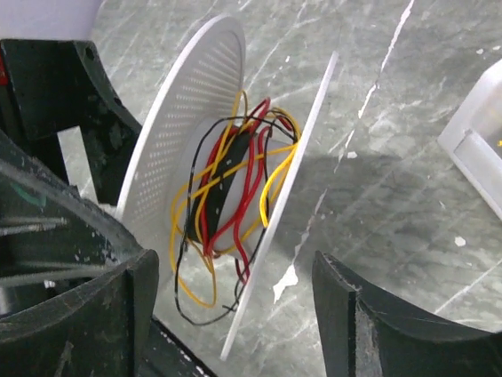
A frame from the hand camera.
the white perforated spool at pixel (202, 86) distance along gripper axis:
8.8 cm
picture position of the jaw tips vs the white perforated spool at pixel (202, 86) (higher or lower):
lower
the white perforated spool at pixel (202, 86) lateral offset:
left 1.8 cm
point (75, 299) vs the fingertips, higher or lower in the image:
lower
